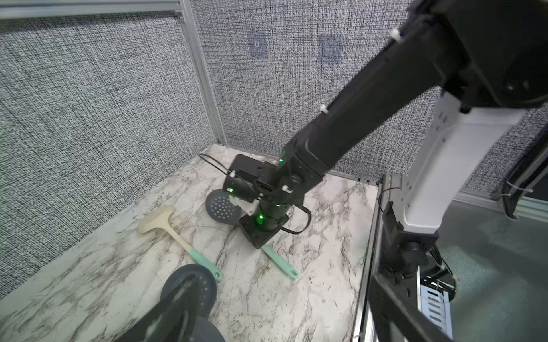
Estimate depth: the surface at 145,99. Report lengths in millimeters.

616 mm.

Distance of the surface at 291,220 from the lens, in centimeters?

52.7 cm.

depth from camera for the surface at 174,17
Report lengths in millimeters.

627 mm.

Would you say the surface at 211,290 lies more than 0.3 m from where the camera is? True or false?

True.

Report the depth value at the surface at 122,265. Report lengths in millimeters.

453 mm.

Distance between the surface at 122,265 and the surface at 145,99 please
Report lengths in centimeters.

46.2 cm.

